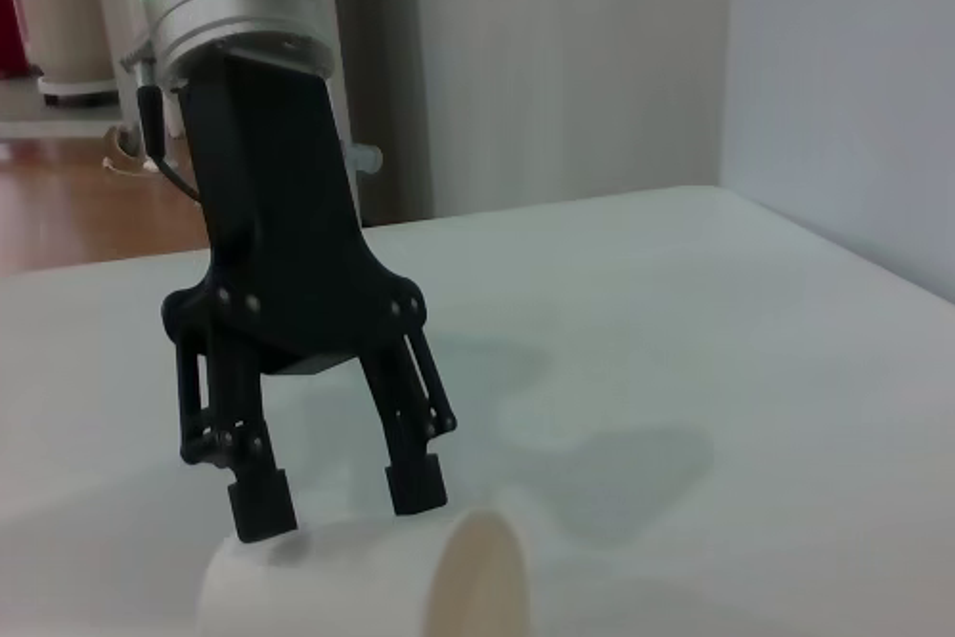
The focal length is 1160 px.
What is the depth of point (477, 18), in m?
1.447
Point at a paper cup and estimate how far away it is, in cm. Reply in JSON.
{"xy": [381, 624], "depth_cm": 30.6}
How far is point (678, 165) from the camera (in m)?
1.057
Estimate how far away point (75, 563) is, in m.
0.429
